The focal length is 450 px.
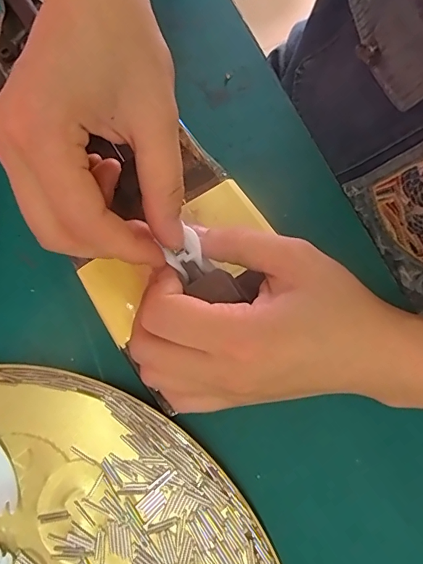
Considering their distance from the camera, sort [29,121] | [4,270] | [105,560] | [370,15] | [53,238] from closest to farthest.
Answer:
[29,121] < [53,238] < [105,560] < [4,270] < [370,15]

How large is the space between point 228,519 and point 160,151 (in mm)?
183

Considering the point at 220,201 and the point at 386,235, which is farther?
the point at 386,235

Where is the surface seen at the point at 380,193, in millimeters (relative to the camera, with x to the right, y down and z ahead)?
(115, -61, 324)

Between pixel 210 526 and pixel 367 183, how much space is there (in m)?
0.24

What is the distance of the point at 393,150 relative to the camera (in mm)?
310

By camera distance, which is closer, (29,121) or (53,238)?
(29,121)

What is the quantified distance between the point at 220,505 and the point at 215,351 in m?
0.10

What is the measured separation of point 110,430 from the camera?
239mm

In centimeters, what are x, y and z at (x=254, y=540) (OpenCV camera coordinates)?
(2.1, 13.0, 23.0)

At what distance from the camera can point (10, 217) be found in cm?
26.5

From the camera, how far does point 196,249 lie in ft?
0.70

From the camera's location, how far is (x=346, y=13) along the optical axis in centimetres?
35.6

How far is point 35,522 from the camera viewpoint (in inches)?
8.93

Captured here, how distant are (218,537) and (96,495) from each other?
0.07 metres

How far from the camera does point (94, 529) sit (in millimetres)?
228

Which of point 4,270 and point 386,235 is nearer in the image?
point 4,270

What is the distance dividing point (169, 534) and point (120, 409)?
6.7cm

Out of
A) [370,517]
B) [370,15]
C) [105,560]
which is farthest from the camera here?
[370,517]

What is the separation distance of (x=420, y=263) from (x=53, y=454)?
255 millimetres

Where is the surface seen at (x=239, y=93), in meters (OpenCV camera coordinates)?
(0.017, -0.121, 0.293)

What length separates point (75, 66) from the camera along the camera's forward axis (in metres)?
0.16

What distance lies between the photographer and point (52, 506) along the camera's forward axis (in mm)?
229
